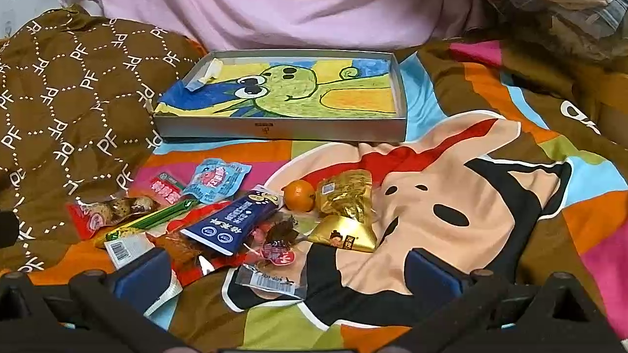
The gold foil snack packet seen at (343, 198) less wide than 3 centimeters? No
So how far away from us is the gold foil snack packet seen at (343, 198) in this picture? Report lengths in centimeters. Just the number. 37.1
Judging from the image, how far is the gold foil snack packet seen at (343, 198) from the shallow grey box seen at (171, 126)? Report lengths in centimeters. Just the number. 27.7
